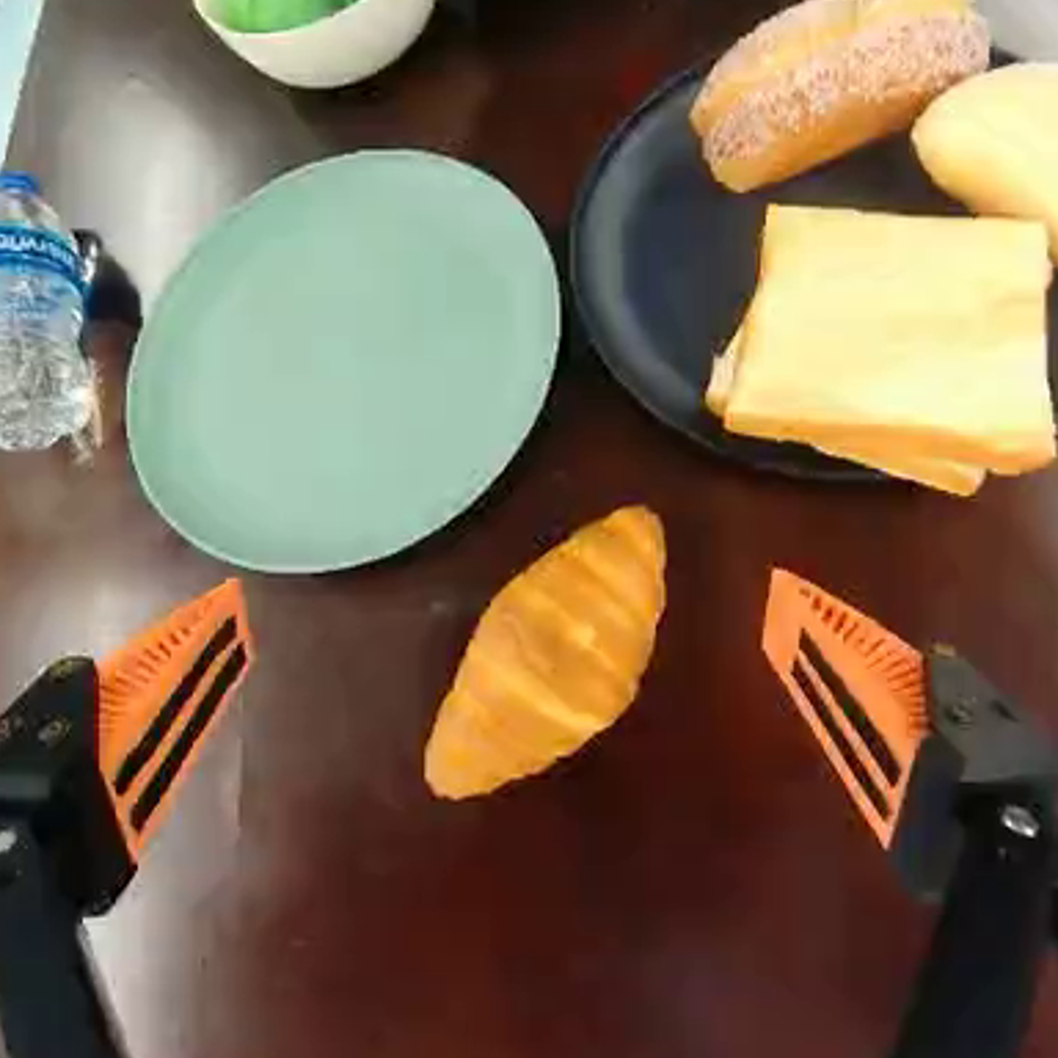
<question>Distance of the empty round green plate located at (x=343, y=362) from the lens?</question>
<answer>37.1 centimetres</answer>
<question>Estimate depth: the sandwich.</question>
<answer>25.9 centimetres</answer>
<question>Confirm or deny: the sugared bun is wider than 4 centimetres. Write 1 for yes and 0 for no.</question>
<answer>1</answer>
<question>I'd like to know which is nearer the camera: the black plate located at (x=643, y=279) or the golden croissant.</question>
<answer>The golden croissant</answer>
